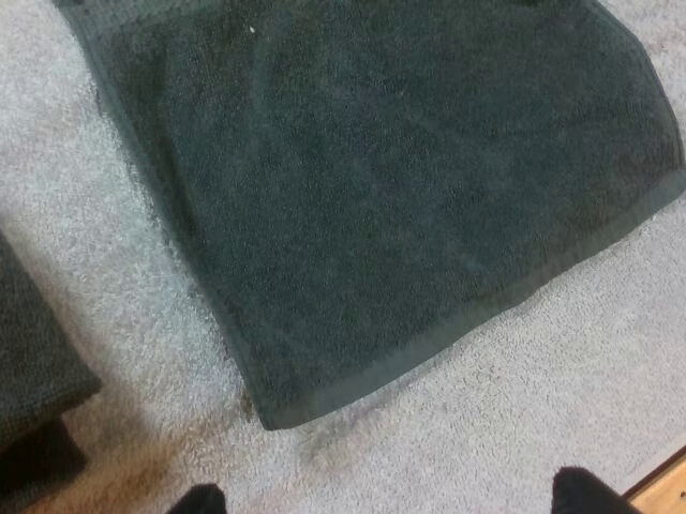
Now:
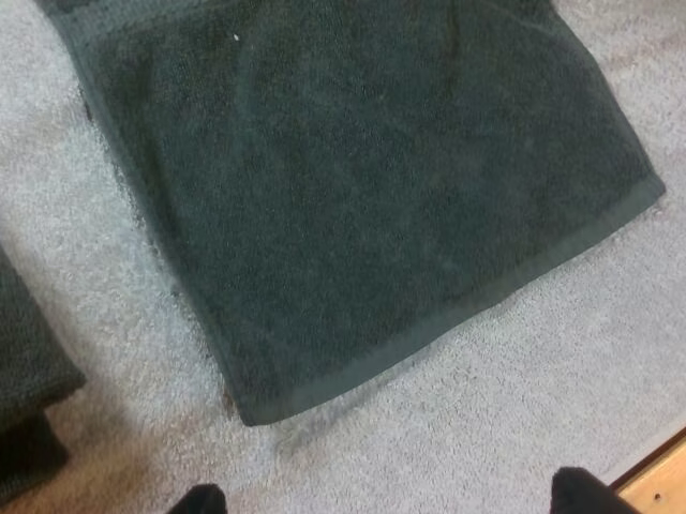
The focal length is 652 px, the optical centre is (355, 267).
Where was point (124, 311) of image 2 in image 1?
[140, 313]
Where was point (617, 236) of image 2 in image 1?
[645, 229]
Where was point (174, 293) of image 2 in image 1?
[190, 295]
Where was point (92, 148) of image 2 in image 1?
[104, 146]
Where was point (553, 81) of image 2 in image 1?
[579, 70]
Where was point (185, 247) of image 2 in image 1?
[202, 247]
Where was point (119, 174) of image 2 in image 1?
[132, 172]
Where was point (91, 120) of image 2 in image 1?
[102, 117]
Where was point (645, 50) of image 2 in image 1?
[675, 36]
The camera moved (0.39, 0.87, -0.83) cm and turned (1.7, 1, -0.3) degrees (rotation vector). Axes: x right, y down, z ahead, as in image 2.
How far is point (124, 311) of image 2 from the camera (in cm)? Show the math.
Match in image 1: (140, 313)
Lens distortion: small
With the camera's turn undone = (140, 313) rotated by (-1.7, -1, 0.3) degrees = (126, 332)
Parallax in y = 332 − 311 = 21 px
Pixels from centre = 332 − 267 = 65 px
Depth = (focal length × move down − pixels from centre × move ahead) ÷ parallax = (652 × 0.87 − 65 × (-0.83)) ÷ 21 = (567.24 − (-53.95)) ÷ 21 = 621.19 ÷ 21 = 29.6 cm
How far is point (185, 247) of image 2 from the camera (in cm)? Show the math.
Match in image 1: (202, 247)
Lens distortion: small
With the camera's turn undone = (202, 247) rotated by (-1.7, -1, 0.3) degrees = (190, 265)
Parallax in y = 265 − 247 = 18 px
Pixels from centre = 265 − 267 = -2 px
Depth = (focal length × move down − pixels from centre × move ahead) ÷ parallax = (652 × 0.87 − (-2) × (-0.83)) ÷ 18 = (567.24 − 1.66) ÷ 18 = 565.58 ÷ 18 = 31.4 cm
